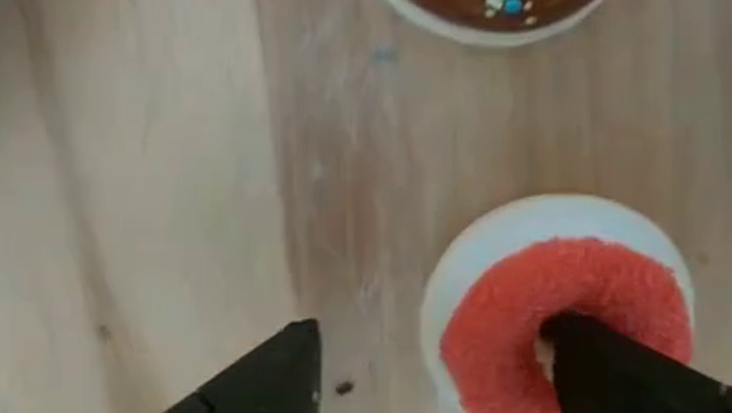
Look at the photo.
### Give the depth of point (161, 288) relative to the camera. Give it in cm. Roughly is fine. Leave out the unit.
13

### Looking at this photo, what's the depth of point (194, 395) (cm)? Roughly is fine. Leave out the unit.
7

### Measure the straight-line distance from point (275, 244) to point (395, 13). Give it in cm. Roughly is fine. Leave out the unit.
5

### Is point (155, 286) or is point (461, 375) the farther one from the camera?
point (155, 286)

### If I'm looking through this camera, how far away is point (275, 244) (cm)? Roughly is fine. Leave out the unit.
13

